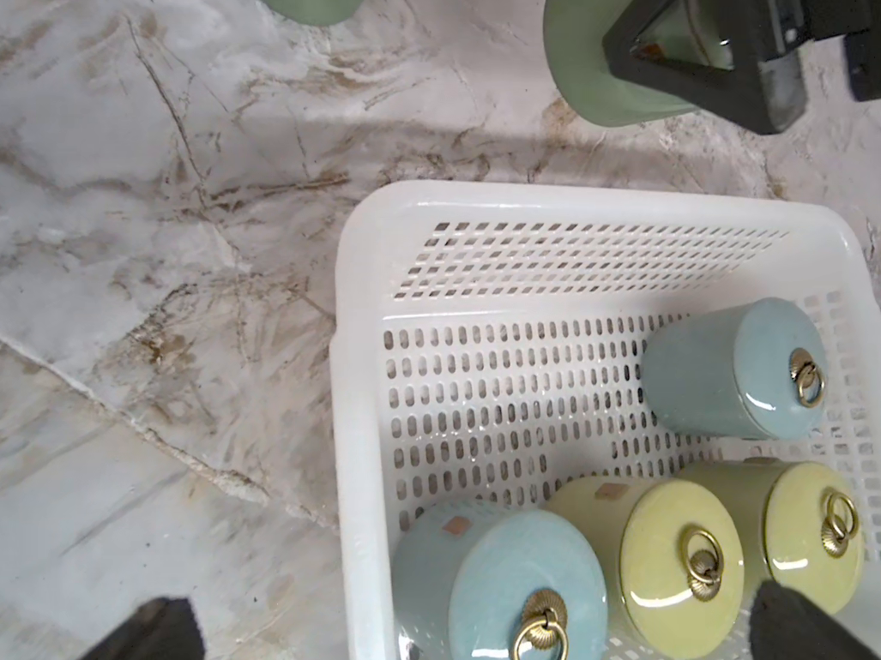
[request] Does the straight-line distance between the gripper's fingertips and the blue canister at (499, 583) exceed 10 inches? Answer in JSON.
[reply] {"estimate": false}
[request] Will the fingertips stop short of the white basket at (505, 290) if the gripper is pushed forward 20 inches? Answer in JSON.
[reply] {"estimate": false}
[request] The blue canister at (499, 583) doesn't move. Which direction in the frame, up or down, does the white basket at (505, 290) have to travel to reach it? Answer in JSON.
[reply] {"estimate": "down"}
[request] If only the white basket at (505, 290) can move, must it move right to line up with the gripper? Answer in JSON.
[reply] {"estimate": false}
